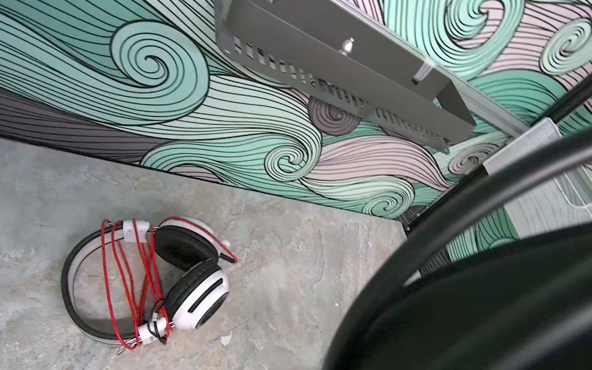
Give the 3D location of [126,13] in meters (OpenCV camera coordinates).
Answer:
(-0.224, -0.210, 0.501)

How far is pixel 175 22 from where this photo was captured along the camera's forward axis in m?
0.517

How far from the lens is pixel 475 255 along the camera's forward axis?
0.072m

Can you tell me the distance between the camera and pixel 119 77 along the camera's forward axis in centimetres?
55.9

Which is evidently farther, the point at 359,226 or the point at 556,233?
the point at 359,226

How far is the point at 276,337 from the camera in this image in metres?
0.561

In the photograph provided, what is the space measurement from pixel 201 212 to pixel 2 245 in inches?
10.97

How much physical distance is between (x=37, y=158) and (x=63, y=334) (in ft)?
0.910

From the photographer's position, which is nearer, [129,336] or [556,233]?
[556,233]

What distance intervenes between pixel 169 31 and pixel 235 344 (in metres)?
0.455

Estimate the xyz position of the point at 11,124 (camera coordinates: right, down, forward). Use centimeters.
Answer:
(-44.3, -8.3, 57.9)

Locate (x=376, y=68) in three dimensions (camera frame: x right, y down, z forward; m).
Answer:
(0.135, -0.174, 0.559)

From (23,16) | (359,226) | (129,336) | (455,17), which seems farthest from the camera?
(359,226)

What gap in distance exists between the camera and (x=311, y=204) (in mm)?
813

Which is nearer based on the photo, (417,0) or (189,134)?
(417,0)

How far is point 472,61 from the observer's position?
24.26 inches

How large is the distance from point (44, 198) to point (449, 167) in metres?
0.838

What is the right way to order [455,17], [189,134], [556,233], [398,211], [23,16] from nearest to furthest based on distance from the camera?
1. [556,233]
2. [23,16]
3. [455,17]
4. [189,134]
5. [398,211]

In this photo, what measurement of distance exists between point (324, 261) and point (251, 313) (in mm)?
220

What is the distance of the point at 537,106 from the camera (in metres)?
0.718

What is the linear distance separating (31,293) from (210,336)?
0.781 ft

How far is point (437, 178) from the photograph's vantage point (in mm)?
866

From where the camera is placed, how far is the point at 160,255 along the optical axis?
1.730ft
